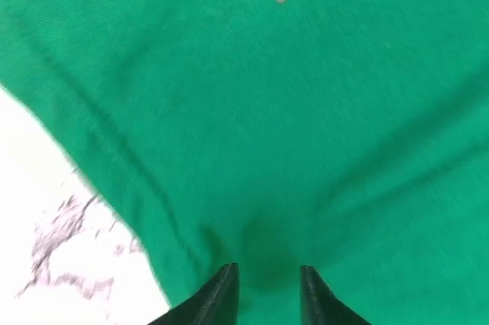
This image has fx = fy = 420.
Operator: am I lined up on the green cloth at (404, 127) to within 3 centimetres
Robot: No.
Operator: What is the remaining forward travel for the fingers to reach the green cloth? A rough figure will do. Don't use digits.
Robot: Three centimetres.
